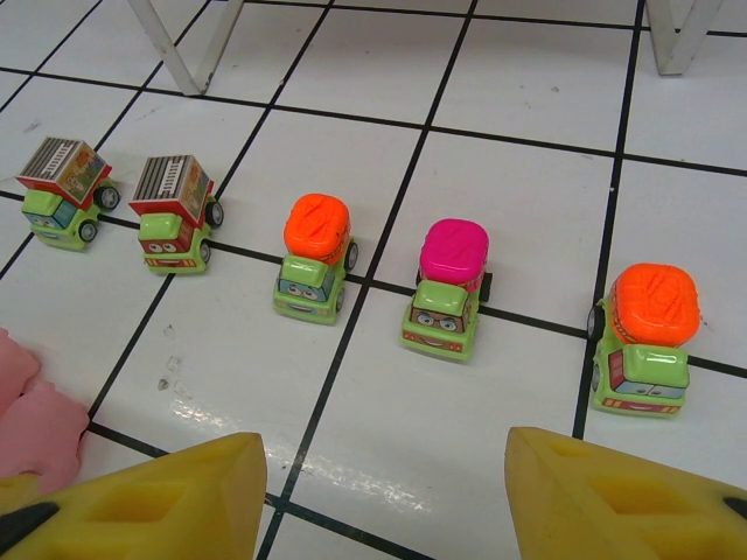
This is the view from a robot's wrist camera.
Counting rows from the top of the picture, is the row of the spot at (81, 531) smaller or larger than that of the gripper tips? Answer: Larger
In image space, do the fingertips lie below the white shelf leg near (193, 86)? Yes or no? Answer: Yes
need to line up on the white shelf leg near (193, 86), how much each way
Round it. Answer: 0.12 m left, then 0.06 m up
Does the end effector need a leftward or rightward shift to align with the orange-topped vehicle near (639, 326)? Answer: Right
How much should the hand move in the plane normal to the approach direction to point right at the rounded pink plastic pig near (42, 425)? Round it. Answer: 0.13 m left, then 0.06 m down
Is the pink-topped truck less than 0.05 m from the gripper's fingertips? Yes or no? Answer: No
